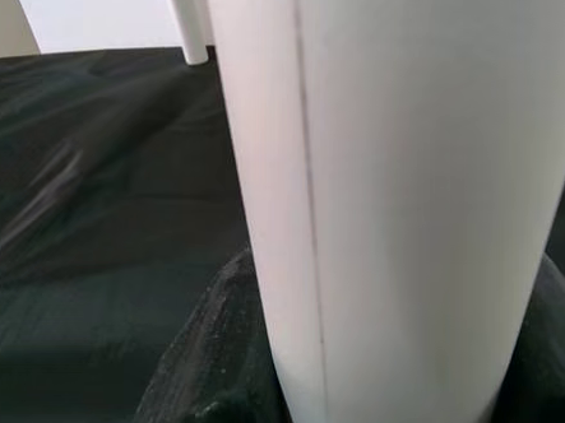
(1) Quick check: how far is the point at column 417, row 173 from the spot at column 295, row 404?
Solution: 33 mm.
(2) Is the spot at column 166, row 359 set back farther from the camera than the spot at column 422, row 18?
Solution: Yes.
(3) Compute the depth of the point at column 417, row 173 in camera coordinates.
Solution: 50 mm.
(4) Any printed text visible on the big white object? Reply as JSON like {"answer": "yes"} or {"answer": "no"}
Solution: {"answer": "no"}
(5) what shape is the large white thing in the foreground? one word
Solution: cylindrical
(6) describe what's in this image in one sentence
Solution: A large, smooth white cylindrical object with a thin seam down its side fills the foreground between dark gripper parts, with a dark sheet-like surface and another white post-like object behind it.
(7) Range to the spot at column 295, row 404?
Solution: 64 mm.
